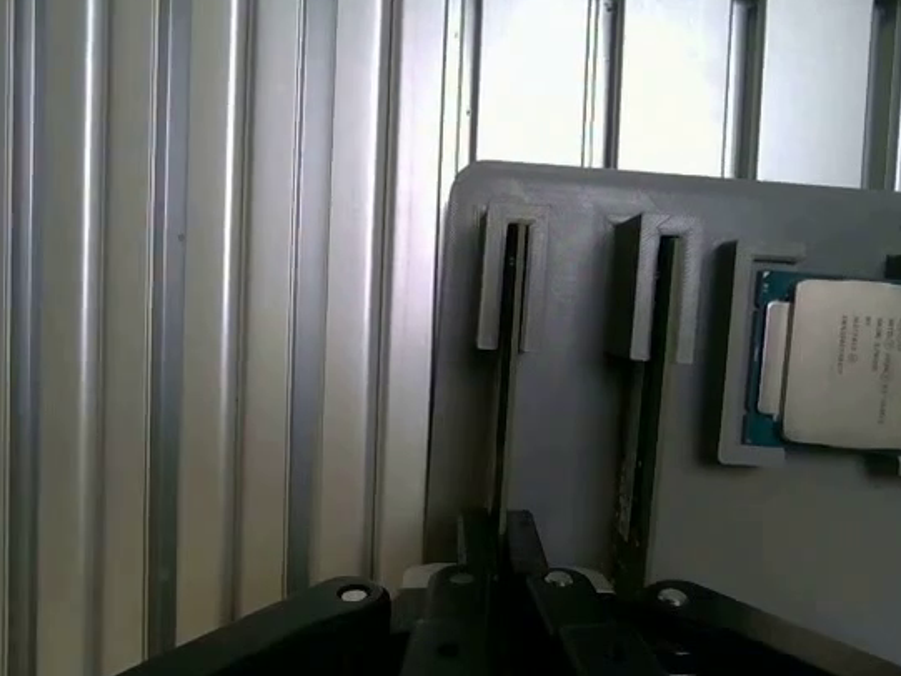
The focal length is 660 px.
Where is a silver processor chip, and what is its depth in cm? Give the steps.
Pixel: (863, 350)
Edge pixels: (852, 448), (869, 282)
Apparent span = √((869 - 852)² + (448 - 282)²) = 167 px
Physical span ≈ 4.2 cm
Depth = focal length · physical span / apparent span = 660 · 4.2 / 167 = 16.6 cm
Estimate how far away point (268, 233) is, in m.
0.184
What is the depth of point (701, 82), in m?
0.182
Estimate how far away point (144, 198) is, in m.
0.183
